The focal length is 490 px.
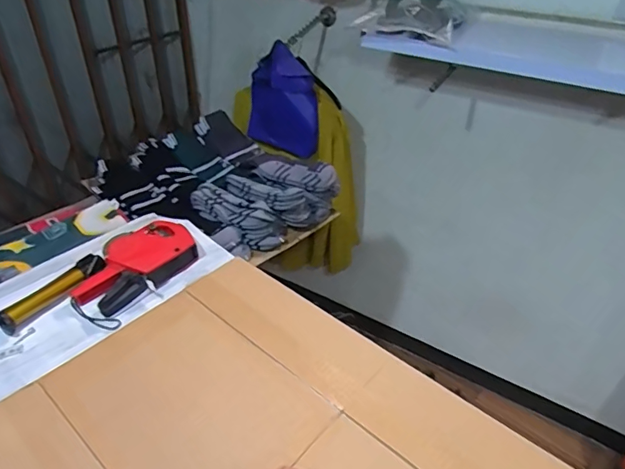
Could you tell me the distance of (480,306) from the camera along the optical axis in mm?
1853

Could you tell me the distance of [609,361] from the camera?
157.8 cm

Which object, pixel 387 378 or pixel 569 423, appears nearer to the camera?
pixel 387 378

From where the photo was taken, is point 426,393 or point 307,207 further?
point 307,207

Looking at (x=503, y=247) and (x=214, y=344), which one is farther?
(x=503, y=247)

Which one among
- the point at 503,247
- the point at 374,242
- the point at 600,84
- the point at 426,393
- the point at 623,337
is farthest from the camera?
the point at 374,242

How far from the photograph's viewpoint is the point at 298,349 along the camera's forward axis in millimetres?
729

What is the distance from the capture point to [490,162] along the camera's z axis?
163.4 cm

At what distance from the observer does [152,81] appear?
7.772 ft

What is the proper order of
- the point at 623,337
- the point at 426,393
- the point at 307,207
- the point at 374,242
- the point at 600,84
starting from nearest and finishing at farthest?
the point at 426,393
the point at 307,207
the point at 600,84
the point at 623,337
the point at 374,242

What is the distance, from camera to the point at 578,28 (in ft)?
4.334

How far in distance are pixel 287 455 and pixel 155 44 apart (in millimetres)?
2048

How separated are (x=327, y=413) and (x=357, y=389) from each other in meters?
0.057

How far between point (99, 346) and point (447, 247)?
1.378 m

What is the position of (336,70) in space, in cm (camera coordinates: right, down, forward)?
(9.2, -62.9, 186.4)

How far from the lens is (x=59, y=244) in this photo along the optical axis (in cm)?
112.8

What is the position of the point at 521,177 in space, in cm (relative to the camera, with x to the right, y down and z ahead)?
(68.9, -18.6, 160.3)

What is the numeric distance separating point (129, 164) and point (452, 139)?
1.037 metres

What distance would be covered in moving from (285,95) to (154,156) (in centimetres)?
45.5

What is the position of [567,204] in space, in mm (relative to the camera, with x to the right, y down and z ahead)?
(810, -94, 1547)

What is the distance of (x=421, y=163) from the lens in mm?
1742

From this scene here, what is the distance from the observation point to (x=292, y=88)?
1538 millimetres

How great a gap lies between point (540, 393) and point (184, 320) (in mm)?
1473
